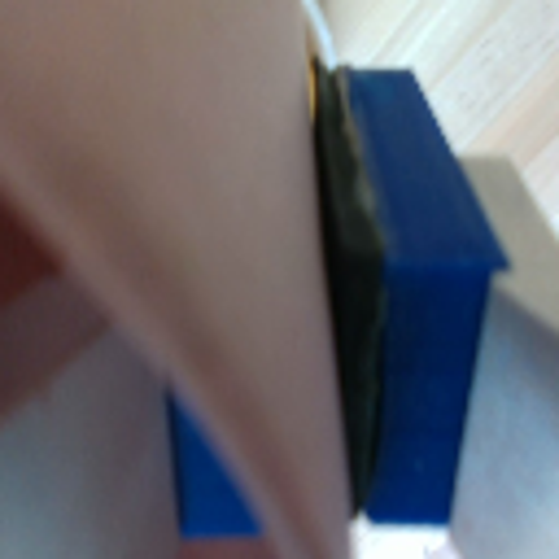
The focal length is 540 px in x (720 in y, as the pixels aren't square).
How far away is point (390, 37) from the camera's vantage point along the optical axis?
30.6 centimetres

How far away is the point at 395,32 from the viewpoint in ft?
1.001

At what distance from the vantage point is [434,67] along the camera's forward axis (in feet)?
1.013

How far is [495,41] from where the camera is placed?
11.89 inches

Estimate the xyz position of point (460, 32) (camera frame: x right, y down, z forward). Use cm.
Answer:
(10.0, -10.2, 30.1)

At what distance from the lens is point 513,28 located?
0.299m

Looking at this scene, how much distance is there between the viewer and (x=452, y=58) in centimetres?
30.7

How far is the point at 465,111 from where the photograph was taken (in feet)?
1.040

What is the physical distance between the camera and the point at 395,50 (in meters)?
0.308

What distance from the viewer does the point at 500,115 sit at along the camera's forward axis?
0.318 m
